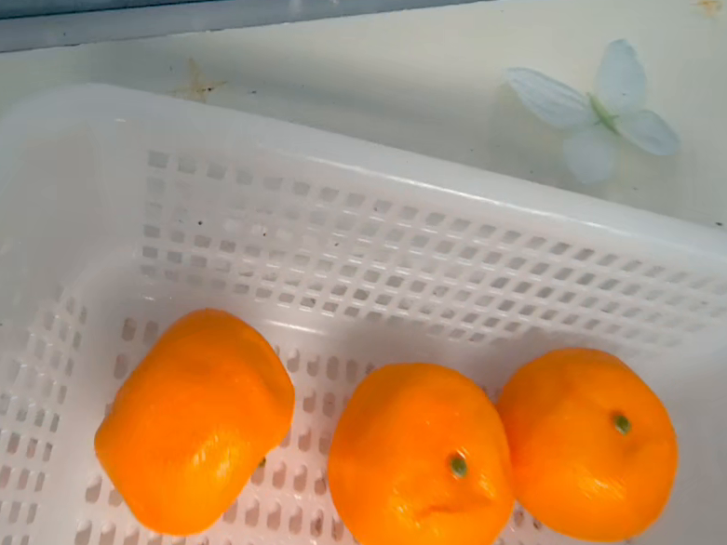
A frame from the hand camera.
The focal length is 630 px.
Input: what depth is the point at (596, 159) at
In cm, please. Round it.
Output: 39 cm
Input: What's the spatial distance between the point at (140, 27) and the point at (164, 72)? In cm, please. Round it.
Output: 3 cm
Input: camera to the point at (581, 403) distance pls
In cm, please. Round it.
Output: 27 cm
Input: Can you tell if the point at (333, 485) is closer to the camera than the point at (164, 72)? Return a boolean.
Output: true
